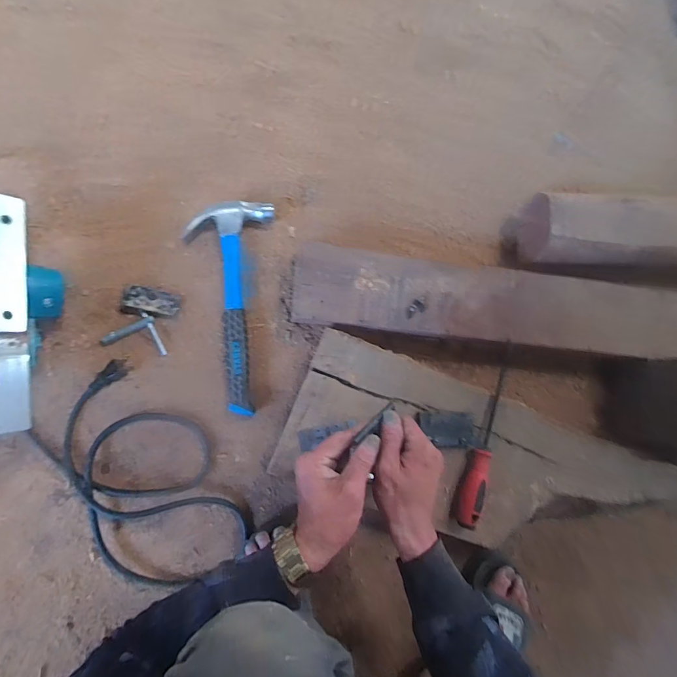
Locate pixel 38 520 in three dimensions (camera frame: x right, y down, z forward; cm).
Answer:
(-41.4, 25.1, 52.9)

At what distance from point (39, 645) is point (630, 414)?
3.110 ft

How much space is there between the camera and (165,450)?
558 millimetres

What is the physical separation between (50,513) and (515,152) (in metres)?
0.923

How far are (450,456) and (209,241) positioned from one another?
474 mm

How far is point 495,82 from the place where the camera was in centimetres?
67.1

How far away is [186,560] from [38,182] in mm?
592

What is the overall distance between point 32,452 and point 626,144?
1169mm

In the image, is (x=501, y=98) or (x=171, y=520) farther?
(x=501, y=98)

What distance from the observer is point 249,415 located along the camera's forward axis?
0.562 metres

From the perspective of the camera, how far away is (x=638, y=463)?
554 mm

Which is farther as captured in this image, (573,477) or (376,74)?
(376,74)

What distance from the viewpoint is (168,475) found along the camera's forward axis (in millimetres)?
559

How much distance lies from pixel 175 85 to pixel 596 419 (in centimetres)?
88.7

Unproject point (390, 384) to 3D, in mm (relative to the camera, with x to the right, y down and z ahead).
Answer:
(75, 65, 548)

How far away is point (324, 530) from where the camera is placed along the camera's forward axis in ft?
1.199

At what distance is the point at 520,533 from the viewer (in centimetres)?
60.9

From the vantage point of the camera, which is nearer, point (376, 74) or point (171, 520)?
point (171, 520)

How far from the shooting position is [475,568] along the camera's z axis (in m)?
0.582

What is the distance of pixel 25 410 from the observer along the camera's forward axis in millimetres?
467

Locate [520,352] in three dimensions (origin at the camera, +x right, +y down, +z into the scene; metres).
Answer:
(0.300, 0.023, 0.630)
